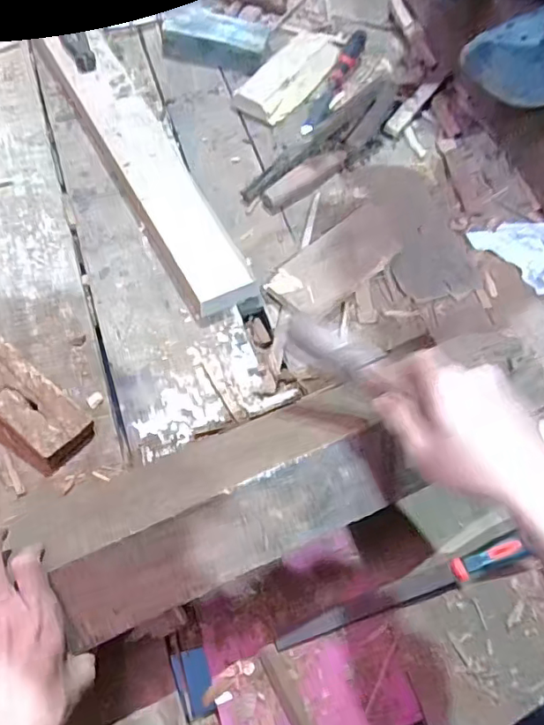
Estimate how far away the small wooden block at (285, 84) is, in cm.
86.8
